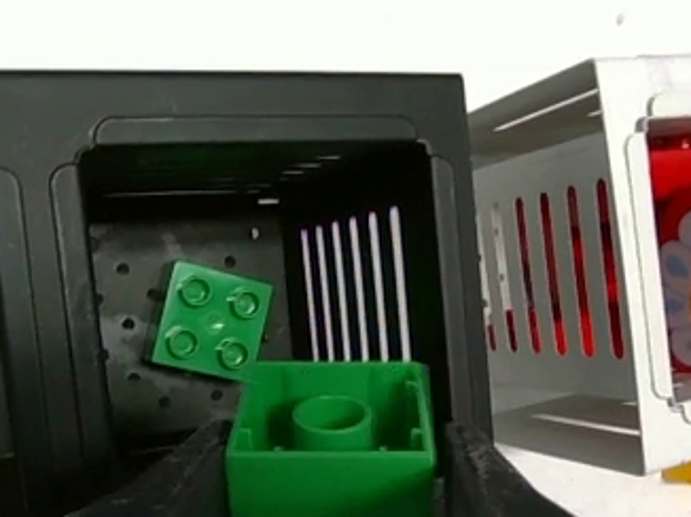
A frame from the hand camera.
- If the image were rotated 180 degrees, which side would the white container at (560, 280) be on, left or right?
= left
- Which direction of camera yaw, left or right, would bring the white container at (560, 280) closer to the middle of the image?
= right
